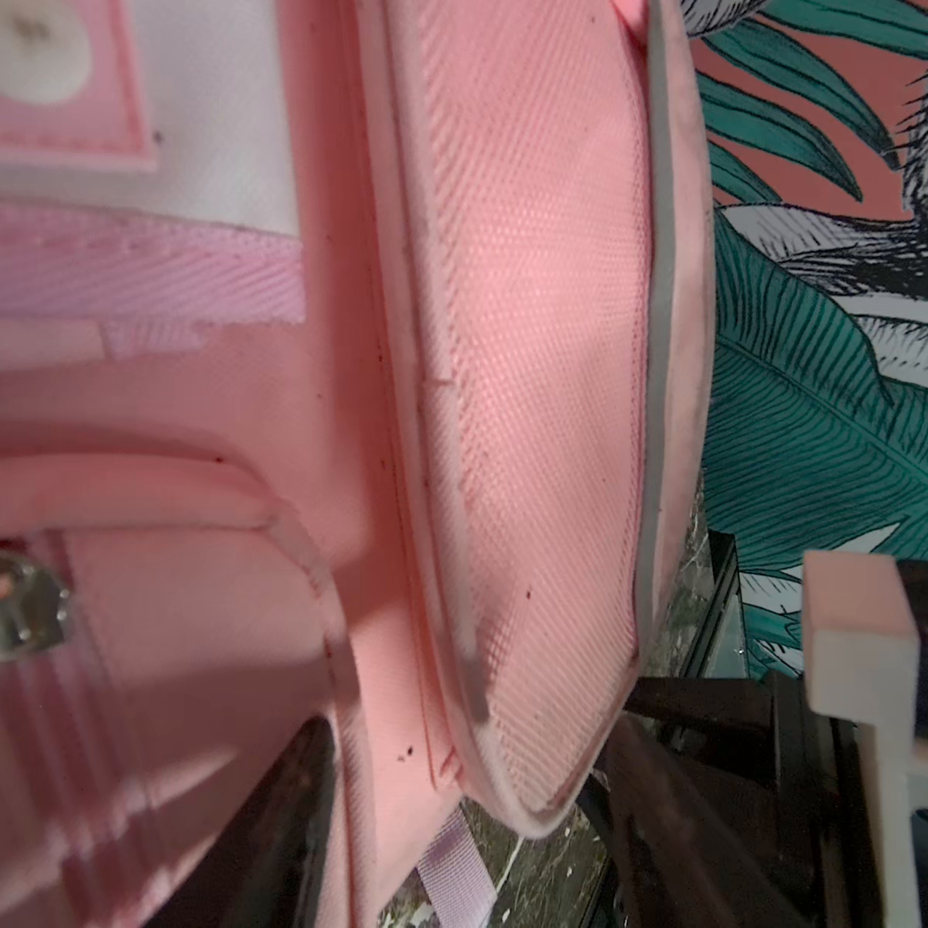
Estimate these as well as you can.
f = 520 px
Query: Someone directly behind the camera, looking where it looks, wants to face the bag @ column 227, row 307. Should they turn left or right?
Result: left
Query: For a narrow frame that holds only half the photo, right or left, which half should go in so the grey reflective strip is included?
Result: right
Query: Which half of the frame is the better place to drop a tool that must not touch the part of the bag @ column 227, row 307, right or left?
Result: right
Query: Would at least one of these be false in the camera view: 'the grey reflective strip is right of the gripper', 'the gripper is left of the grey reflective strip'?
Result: no
